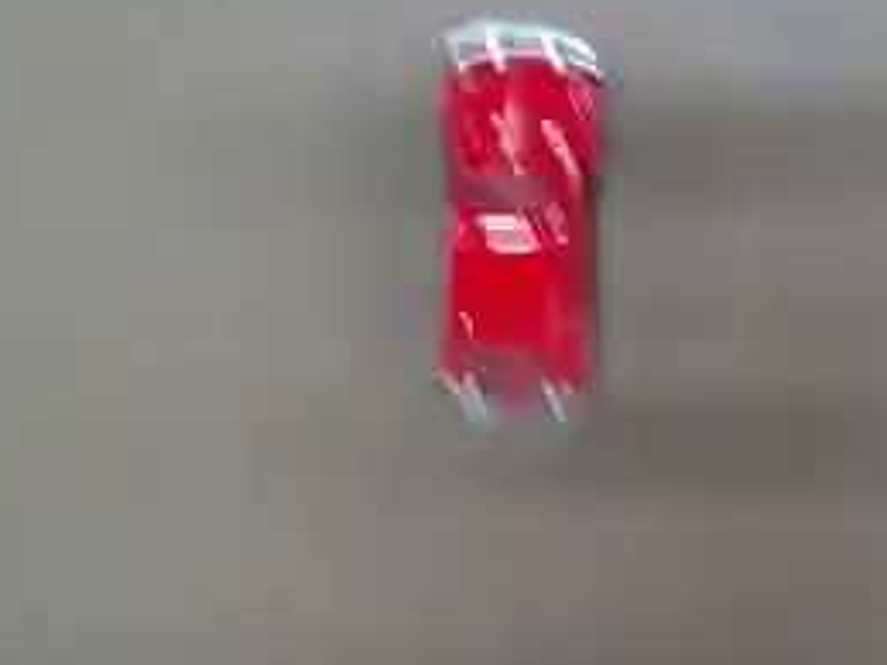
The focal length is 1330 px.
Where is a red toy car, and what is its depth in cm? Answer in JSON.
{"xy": [522, 83], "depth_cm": 37.5}
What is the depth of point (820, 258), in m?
0.409
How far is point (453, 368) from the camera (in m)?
0.406
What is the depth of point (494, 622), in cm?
45.4
